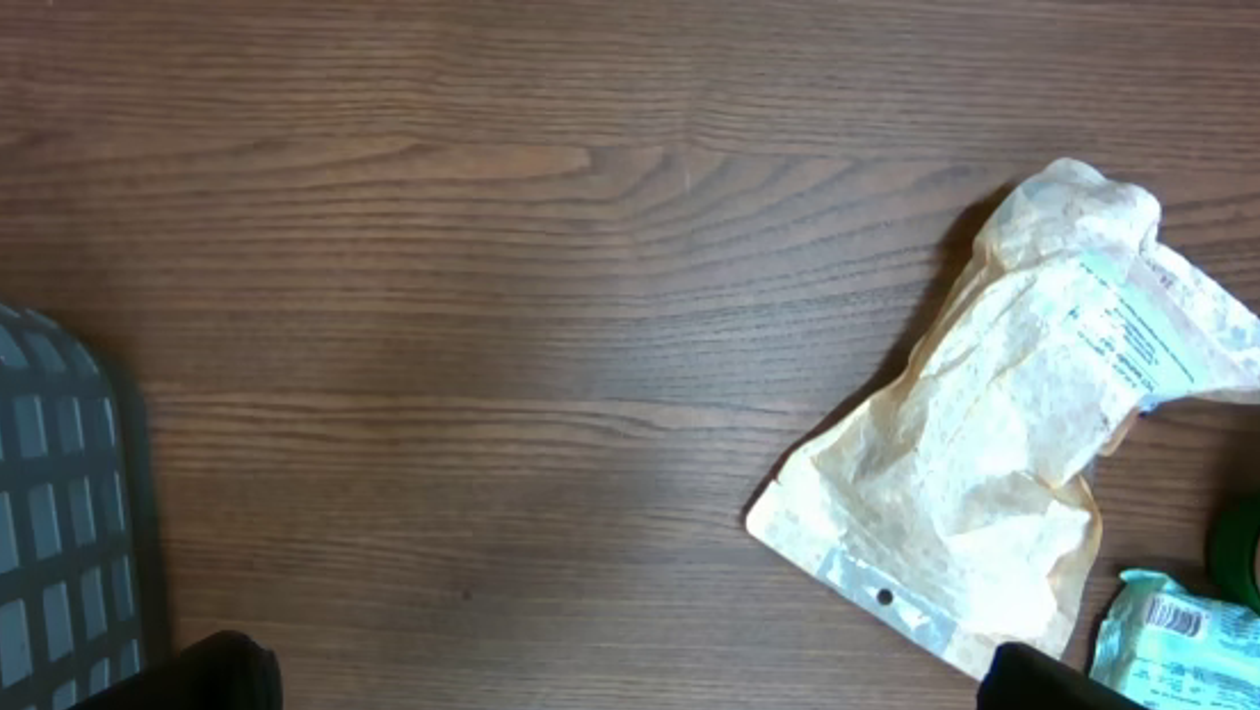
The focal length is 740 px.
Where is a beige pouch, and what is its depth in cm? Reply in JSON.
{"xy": [930, 505], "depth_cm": 33.1}
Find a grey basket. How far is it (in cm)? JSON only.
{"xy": [17, 635], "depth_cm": 24.2}
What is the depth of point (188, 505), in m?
0.360
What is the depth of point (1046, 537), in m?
0.333
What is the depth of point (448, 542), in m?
0.363
